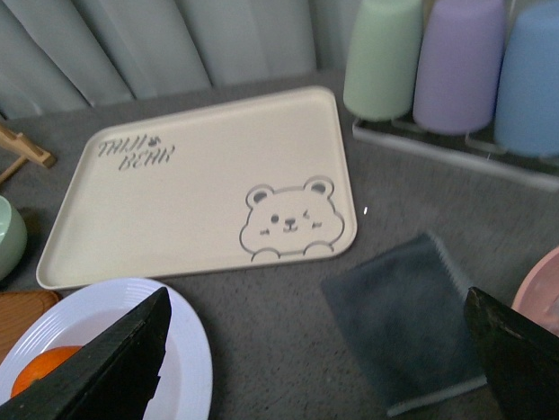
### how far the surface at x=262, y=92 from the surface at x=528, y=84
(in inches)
Approx. 14.1 in.

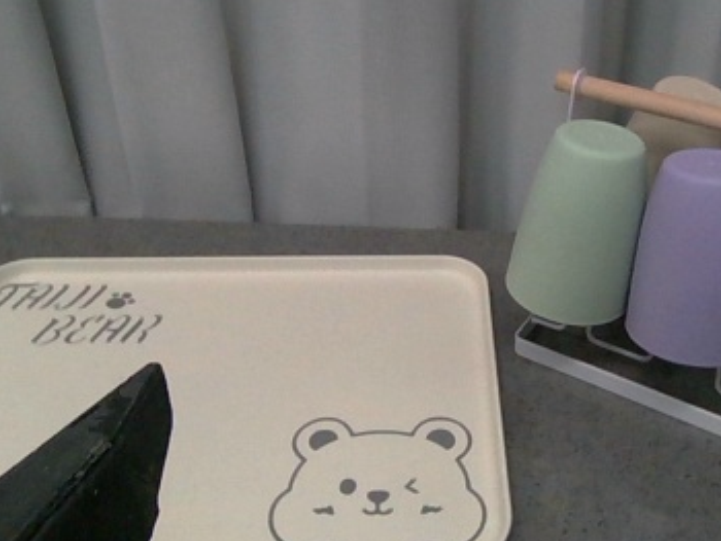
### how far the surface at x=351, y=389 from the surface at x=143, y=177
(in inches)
Approx. 11.3 in.

